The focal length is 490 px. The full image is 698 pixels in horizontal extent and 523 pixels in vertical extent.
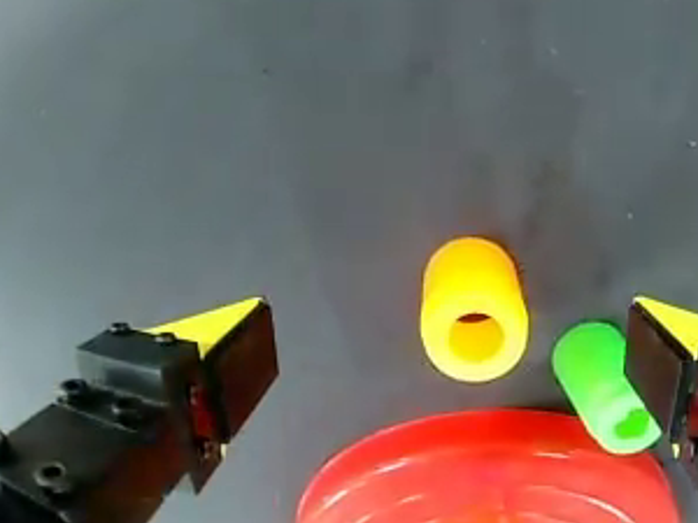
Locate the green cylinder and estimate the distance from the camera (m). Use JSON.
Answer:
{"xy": [603, 382], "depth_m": 0.126}

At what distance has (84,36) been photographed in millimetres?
184

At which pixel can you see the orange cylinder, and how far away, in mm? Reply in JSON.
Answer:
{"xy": [475, 307], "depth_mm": 116}

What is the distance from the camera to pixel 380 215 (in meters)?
0.169

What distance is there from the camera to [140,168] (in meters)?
0.188

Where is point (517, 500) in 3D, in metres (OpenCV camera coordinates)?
(0.054, 0.092, 0.160)

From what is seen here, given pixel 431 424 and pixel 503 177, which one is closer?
pixel 503 177

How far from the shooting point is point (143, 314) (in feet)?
0.665

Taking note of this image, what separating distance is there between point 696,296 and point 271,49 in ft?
0.603

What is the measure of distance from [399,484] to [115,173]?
0.163 meters

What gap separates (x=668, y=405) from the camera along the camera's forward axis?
0.074 meters

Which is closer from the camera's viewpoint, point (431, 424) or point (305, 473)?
point (431, 424)

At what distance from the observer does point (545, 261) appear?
0.161 meters

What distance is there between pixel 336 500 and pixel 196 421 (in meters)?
0.114

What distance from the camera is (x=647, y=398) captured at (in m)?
0.087

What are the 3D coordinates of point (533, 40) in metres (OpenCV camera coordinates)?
(0.061, -0.073, 0.144)

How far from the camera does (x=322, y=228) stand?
0.175 metres

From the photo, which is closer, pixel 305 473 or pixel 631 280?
pixel 631 280

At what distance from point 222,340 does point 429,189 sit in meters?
0.094
